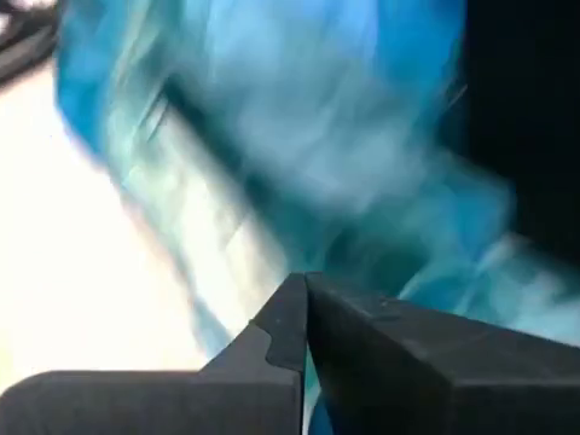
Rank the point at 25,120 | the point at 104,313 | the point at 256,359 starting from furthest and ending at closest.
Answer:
the point at 25,120 > the point at 104,313 > the point at 256,359

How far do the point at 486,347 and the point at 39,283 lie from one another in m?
0.48

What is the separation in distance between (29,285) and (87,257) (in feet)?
0.25

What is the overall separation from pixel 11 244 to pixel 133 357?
8.36 inches

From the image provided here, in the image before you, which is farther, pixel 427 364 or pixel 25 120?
pixel 25 120

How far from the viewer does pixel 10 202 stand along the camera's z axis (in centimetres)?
45.3

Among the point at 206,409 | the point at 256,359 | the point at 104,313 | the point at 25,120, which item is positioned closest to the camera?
the point at 206,409

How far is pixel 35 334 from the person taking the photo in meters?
0.40

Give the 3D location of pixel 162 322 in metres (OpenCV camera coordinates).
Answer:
(-0.127, 0.103, 0.378)

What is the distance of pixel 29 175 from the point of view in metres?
0.46

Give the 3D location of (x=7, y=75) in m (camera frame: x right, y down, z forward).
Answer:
(-0.380, -0.191, 0.498)

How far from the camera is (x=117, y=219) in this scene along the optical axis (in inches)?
16.45

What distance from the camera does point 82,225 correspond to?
0.42 meters

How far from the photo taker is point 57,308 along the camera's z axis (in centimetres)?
40.4

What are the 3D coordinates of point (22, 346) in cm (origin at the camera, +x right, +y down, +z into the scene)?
(-28.9, 13.9, 40.0)

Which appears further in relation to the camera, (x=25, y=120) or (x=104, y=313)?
(x=25, y=120)

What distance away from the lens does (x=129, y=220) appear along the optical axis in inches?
16.34

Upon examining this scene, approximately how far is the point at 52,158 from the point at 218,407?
1.696ft

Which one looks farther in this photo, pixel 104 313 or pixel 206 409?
pixel 104 313

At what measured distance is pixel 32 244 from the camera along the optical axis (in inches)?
16.95

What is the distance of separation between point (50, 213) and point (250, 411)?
0.49m

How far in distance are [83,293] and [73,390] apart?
0.42m

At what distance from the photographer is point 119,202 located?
42.4cm
